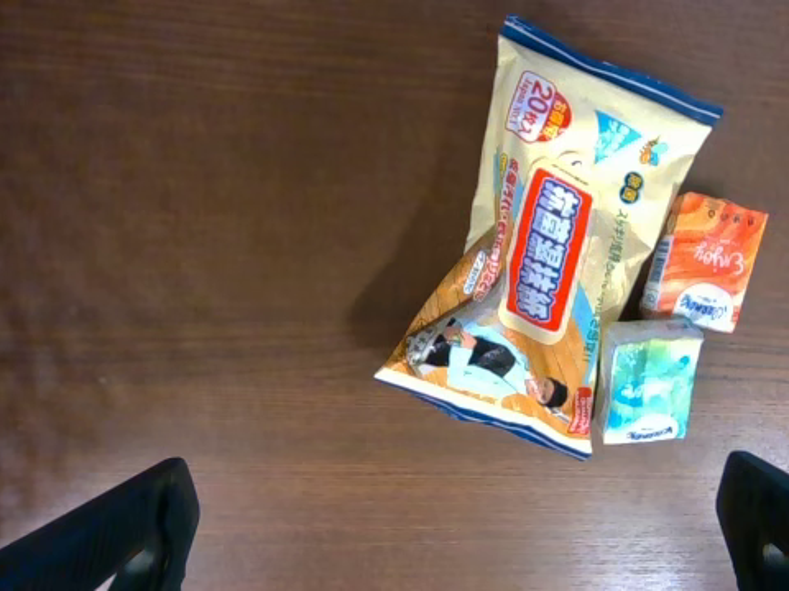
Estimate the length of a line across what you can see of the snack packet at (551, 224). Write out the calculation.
Physical size ~ 21.7 cm
Edges: (476, 421), (613, 66)
Size in pixels = sqrt((613 - 476)**2 + (421 - 66)**2) = 381 px
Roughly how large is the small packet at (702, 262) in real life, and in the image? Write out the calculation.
Physical size ~ 7.1 cm
Edges: (687, 316), (721, 201)
Size in pixels = sqrt((721 - 687)**2 + (316 - 201)**2) = 120 px
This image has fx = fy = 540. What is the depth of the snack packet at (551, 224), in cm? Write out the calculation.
Depth = focal length * physical size / size in pixels = 540 * 21.7 / 381 = 30.8 cm
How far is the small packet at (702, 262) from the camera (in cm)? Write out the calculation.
Depth = focal length * physical size / size in pixels = 540 * 7.1 / 120 = 31.9 cm
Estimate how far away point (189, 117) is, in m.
0.310
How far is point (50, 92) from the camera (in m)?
0.303
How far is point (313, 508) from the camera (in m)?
0.338
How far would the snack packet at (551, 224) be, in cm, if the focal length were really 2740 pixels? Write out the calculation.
Depth = focal length * physical size / size in pixels = 2740 * 21.7 / 381 = 156.1 cm
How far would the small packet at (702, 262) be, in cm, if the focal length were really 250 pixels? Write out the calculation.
Depth = focal length * physical size / size in pixels = 250 * 7.1 / 120 = 14.8 cm
